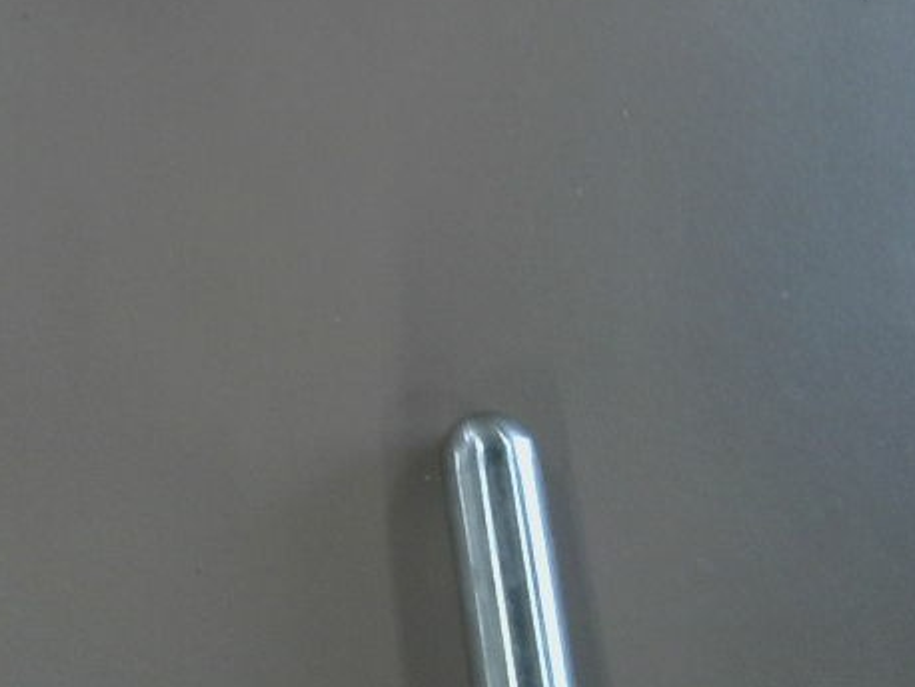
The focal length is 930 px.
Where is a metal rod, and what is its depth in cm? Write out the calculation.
Pixel: (518, 650)
Edges: (460, 578), (555, 563)
Apparent size = √((555 - 460)² + (578 - 563)²) = 96 px
Physical size ≈ 2.4 cm
Distance = focal length · physical size / apparent size = 930 · 2.4 / 96 = 23.2 cm
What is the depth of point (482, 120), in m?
0.258
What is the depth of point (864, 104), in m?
0.268
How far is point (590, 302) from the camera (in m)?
0.249
